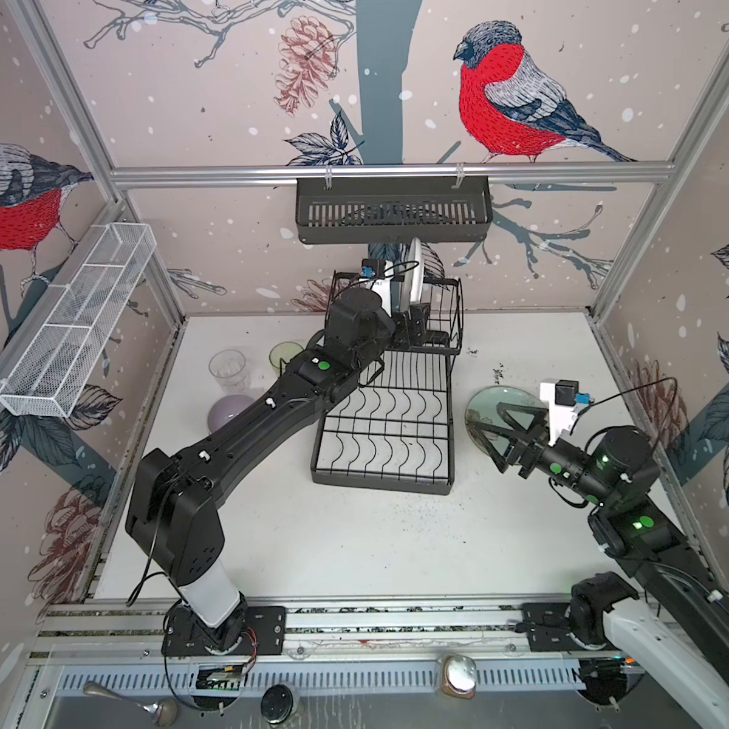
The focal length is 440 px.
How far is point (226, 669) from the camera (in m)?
0.721
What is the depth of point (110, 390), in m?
0.978
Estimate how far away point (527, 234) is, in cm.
110.0
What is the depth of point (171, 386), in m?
1.098
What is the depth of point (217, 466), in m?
0.464
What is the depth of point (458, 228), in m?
0.945
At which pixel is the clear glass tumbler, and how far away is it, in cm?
(228, 367), 108.1 cm
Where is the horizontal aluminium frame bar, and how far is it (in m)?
(306, 172), 0.939 m
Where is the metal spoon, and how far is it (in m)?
(163, 711), 0.669 m
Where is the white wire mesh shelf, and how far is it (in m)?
(56, 362), 0.730 m
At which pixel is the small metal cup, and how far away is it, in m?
(460, 681), 0.613 m
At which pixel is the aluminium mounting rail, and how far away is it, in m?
(317, 628), 0.763 m
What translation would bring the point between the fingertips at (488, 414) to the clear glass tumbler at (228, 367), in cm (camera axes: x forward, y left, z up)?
37.5, 53.2, 6.0
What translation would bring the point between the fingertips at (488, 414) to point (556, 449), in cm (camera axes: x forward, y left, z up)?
-7.4, -7.7, -4.0
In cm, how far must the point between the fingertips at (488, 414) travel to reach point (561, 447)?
11.8
